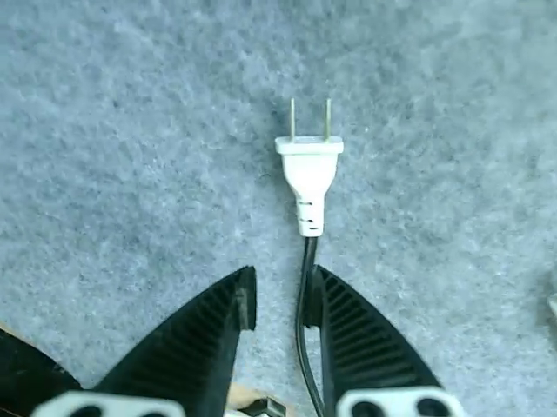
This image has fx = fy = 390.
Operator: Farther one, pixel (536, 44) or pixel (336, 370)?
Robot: pixel (536, 44)
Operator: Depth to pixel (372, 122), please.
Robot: approximately 14.5cm
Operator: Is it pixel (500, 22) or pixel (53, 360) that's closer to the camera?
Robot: pixel (500, 22)
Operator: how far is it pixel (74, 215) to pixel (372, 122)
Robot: approximately 12.6cm
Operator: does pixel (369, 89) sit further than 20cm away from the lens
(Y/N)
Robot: N
